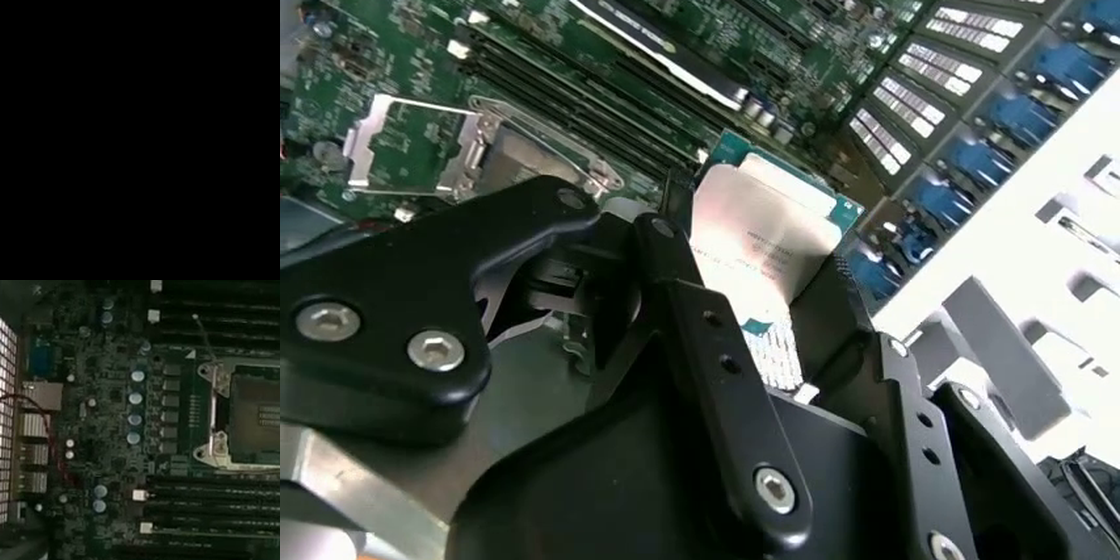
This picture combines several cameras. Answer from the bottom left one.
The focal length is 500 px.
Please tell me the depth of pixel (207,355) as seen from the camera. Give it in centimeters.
33.9 cm.
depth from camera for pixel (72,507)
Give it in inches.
12.9 in.
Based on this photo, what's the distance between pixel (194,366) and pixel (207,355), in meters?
0.011 m.
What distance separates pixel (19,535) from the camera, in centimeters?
30.0 cm.
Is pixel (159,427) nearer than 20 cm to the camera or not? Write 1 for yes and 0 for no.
0
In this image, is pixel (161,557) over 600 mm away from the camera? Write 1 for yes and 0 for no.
0
